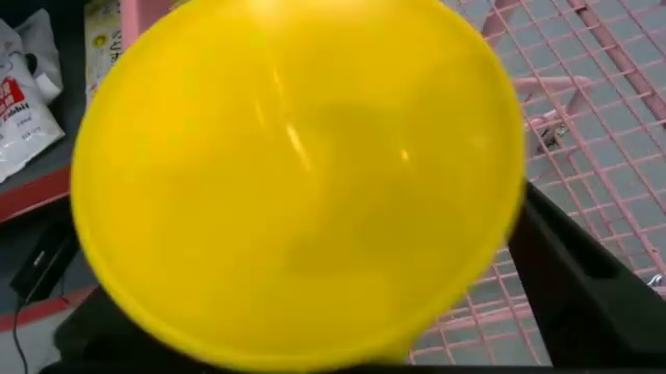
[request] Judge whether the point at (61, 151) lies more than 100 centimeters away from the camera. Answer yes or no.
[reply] No.
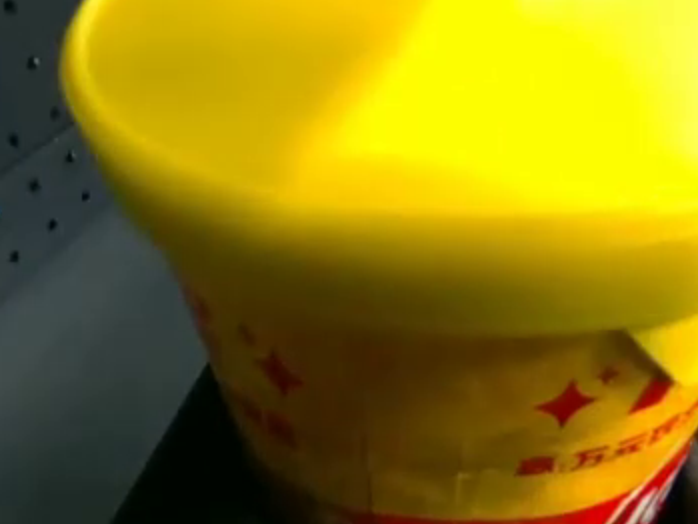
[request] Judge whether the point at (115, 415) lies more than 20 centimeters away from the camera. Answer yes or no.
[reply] Yes.
